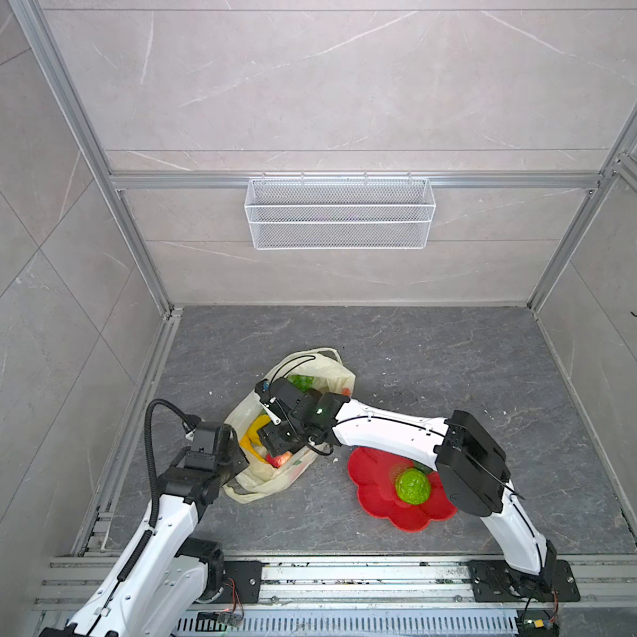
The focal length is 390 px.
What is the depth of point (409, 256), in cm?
112.1
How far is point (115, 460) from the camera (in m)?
0.96
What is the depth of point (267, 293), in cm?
124.6
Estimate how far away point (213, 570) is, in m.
0.66
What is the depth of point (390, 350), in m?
1.12
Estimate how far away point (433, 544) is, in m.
0.80
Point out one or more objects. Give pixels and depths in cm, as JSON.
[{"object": "aluminium base rail", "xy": [282, 595], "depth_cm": 74.1}]
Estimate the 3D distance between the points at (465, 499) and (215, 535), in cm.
54.5
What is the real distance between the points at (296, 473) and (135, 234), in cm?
75.5
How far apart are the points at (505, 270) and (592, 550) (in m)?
0.75
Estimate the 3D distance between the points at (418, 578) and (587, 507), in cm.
41.1
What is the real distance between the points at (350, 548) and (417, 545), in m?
0.14
